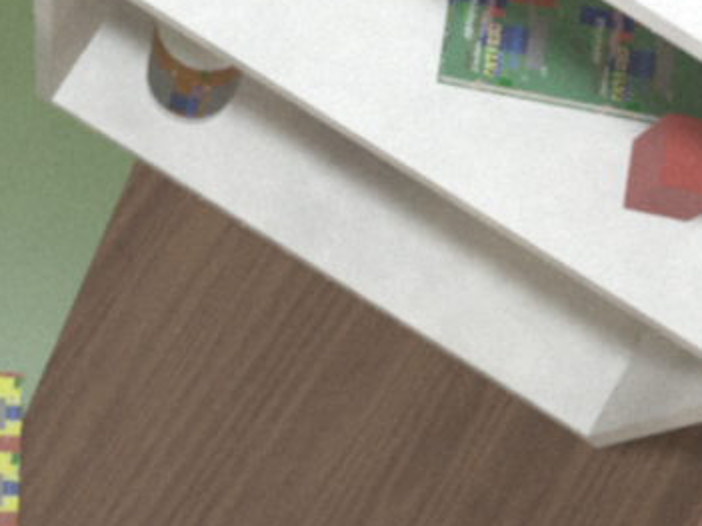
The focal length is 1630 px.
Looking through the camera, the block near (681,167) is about 0.861m away.
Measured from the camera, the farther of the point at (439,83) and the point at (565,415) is the point at (565,415).
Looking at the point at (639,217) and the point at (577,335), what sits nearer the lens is the point at (639,217).
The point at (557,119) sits 0.915m from the camera.
